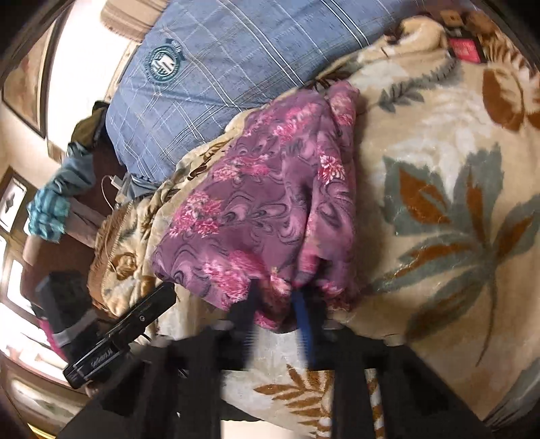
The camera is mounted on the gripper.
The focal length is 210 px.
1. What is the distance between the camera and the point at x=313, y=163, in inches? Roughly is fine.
5 in.
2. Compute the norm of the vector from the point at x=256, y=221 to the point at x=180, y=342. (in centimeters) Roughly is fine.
9 cm.
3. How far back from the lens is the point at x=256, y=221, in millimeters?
144 mm.
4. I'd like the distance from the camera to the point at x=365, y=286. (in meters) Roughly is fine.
0.13 m.
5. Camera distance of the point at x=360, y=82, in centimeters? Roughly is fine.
22 cm.
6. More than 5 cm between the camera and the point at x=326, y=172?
Yes.
